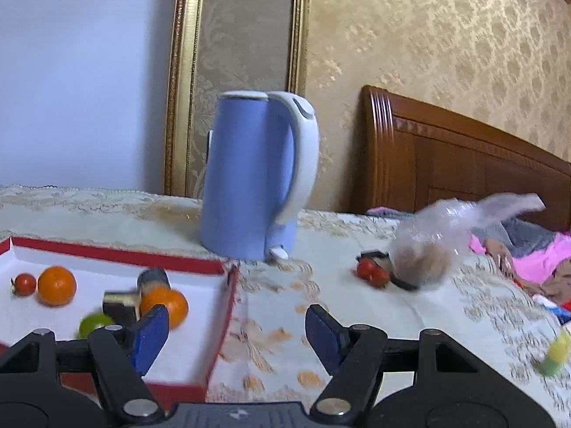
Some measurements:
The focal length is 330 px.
Measure the straight-line distance from the blue kettle located at 264,145 to the plastic bag located at 430,243. No need to be exact. Spell it out. Answer: Twenty-five centimetres.
How long is the blue kettle at its longest point? No need to be exact. Spell it out. Answer: Twenty-three centimetres.
What distance separates the plastic bag from the camera? No need to be exact. Spell it out. Answer: Thirty-five centimetres.
How far does the blue kettle lie from the point of view of this shot? No need to be exact. Spell it out. Answer: Forty-one centimetres.
